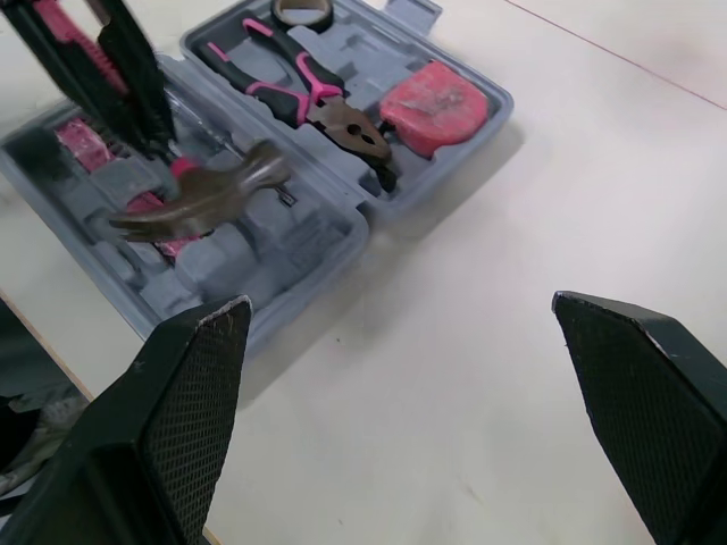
How far away from the viewer does point (86, 76) sit? Roughly is fine. -> 18 centimeters
How far away from the viewer does point (190, 231) sit? Roughly is fine. -> 18 centimeters
How far away from the viewer does point (400, 57) sit? Roughly is fine. -> 30 centimeters
How far away from the viewer does point (249, 38) sit? Roughly is fine. -> 31 centimeters
How far away from the viewer does point (446, 221) sit? Roughly is fine. -> 25 centimeters
How far away from the viewer does point (399, 208) sit? Roughly is fine. -> 24 centimeters
